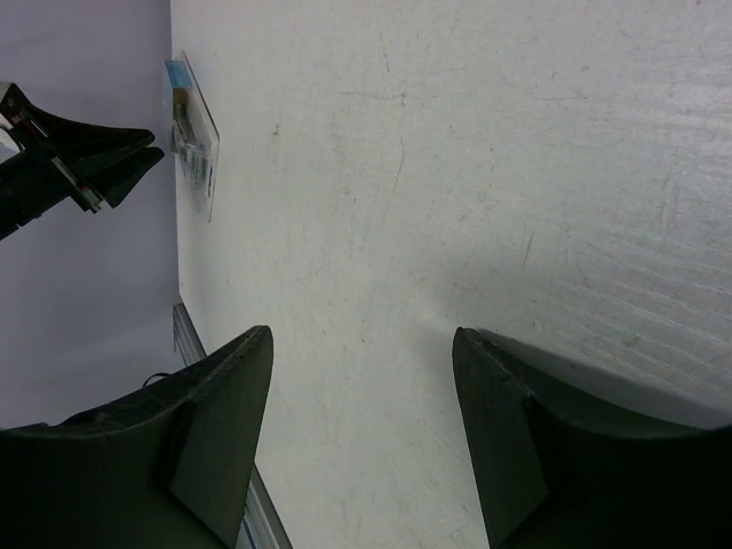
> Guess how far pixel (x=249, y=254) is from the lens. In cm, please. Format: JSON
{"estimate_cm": 35.7}
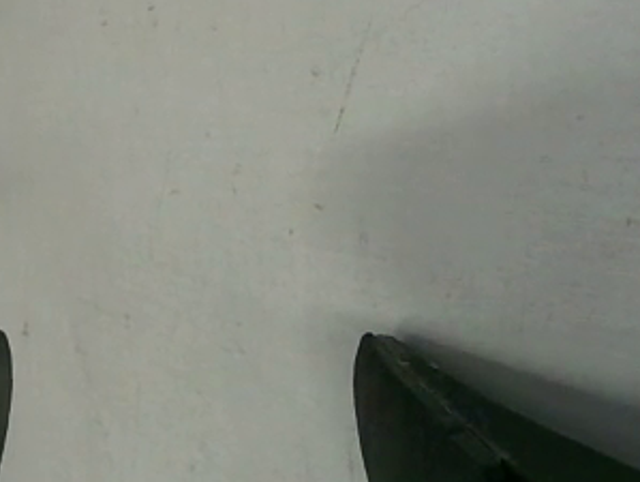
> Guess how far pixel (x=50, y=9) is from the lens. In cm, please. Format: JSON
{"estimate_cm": 29.9}
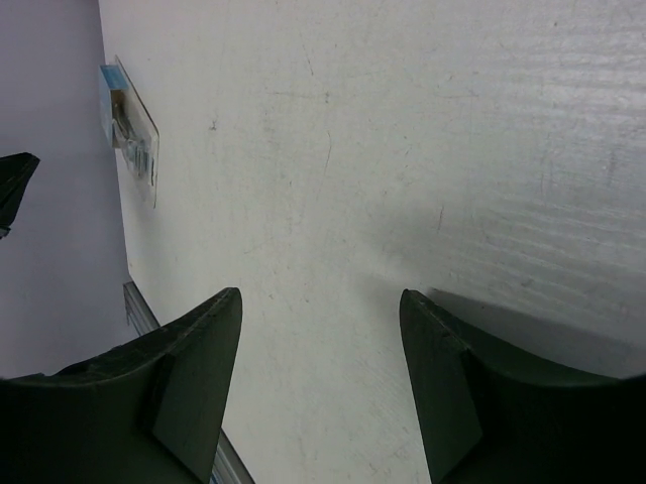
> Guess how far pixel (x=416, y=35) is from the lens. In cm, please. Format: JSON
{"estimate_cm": 13.6}
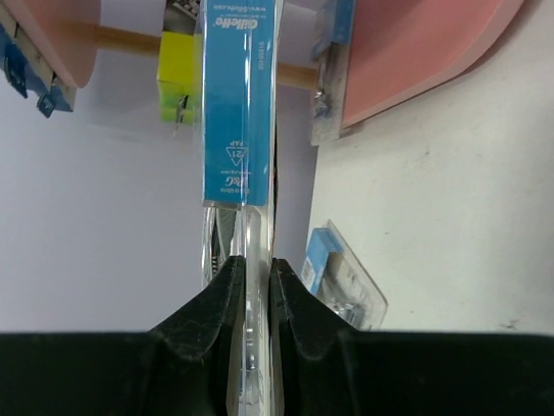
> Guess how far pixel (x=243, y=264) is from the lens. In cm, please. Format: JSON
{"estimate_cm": 13.3}
